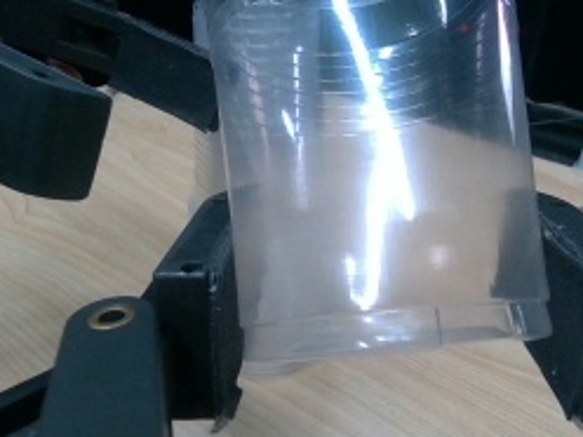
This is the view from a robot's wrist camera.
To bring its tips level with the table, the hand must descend 0.161 meters.
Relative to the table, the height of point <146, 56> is 0.176 meters.
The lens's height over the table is 0.227 meters.
